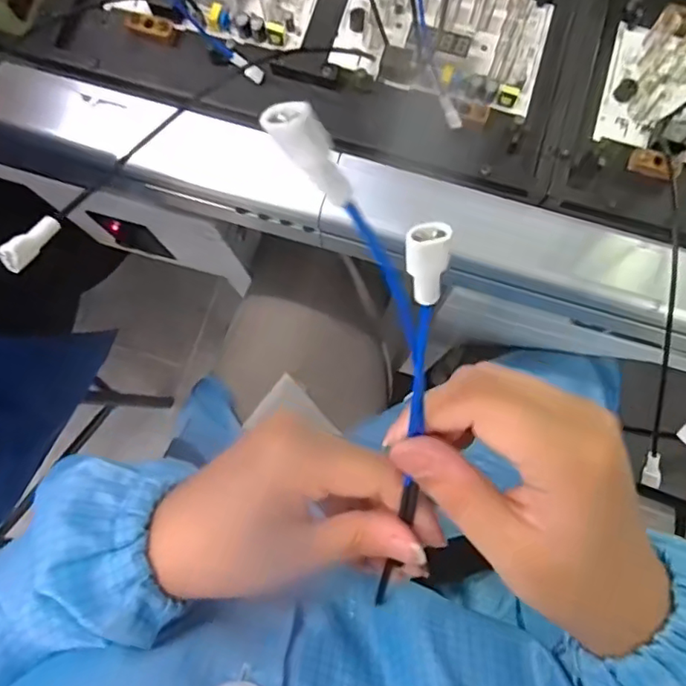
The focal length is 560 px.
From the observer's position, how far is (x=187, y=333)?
1.138m

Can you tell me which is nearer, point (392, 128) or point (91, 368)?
point (392, 128)

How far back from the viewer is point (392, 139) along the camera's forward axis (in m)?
0.372

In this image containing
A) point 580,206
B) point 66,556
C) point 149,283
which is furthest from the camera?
point 149,283

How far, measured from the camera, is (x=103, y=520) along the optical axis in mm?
241

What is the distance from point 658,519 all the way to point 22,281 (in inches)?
39.42

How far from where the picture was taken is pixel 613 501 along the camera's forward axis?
0.176m

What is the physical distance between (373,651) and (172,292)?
37.85 inches

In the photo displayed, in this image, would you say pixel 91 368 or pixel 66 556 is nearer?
pixel 66 556

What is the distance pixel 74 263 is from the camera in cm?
66.5

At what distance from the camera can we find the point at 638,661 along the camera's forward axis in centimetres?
20.1

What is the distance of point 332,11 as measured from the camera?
38.0 cm

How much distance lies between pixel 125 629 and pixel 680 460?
3.676ft

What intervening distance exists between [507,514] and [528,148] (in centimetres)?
25.5

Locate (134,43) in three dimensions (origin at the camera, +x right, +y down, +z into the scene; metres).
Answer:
(-0.141, -0.204, 0.381)

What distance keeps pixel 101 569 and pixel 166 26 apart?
33.2 cm

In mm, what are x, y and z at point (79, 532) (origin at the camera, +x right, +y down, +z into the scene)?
(-106, 76, 235)

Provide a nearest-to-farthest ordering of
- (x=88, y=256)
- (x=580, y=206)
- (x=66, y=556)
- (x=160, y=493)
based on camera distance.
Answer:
(x=66, y=556)
(x=160, y=493)
(x=580, y=206)
(x=88, y=256)

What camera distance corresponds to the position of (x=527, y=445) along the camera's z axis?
0.181m

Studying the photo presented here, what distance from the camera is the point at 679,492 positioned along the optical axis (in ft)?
3.523

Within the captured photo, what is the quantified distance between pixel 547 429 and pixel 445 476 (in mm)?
37

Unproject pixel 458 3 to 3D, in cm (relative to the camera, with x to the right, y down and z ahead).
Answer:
(7.8, -22.9, 36.7)

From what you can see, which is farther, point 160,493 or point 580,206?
point 580,206
